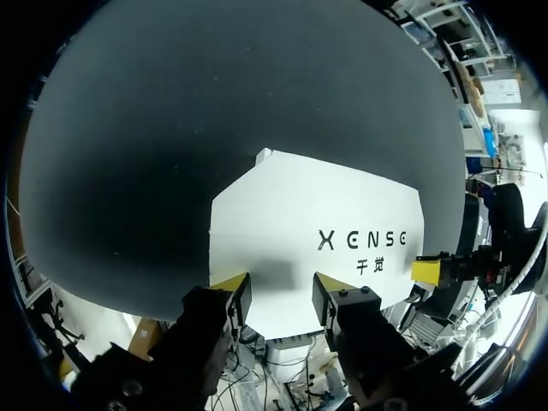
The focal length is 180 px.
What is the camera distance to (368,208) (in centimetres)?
15.9

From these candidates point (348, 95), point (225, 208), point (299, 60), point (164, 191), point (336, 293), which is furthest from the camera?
point (348, 95)

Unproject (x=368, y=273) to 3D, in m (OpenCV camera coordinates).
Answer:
(0.087, 0.062, 0.160)

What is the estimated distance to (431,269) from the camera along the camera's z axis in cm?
15.3

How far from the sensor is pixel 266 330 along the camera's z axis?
11.5 centimetres

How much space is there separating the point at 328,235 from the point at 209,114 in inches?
6.09

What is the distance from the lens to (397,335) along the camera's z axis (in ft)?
0.157

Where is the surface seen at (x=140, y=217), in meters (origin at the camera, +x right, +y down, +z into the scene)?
(-0.135, 0.005, 0.134)

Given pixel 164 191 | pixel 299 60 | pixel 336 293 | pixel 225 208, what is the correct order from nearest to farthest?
pixel 336 293 < pixel 225 208 < pixel 164 191 < pixel 299 60

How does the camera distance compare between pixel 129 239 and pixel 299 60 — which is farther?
pixel 299 60

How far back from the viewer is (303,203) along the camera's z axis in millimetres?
136

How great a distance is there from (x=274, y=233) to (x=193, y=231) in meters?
0.081

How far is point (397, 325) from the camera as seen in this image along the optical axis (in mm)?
1122

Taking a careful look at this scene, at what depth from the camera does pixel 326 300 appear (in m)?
0.082

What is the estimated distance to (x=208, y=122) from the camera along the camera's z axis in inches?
5.69

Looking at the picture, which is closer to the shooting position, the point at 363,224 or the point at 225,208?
the point at 225,208

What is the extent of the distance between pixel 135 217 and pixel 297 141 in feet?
0.591

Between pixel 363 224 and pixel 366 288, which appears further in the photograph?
pixel 363 224

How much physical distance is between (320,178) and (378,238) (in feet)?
0.290

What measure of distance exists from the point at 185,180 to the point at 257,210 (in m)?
0.079

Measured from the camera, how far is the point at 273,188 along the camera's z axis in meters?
0.129

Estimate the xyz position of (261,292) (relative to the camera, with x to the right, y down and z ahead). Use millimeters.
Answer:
(-14, 57, 118)

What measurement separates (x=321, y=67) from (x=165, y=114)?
19.0cm
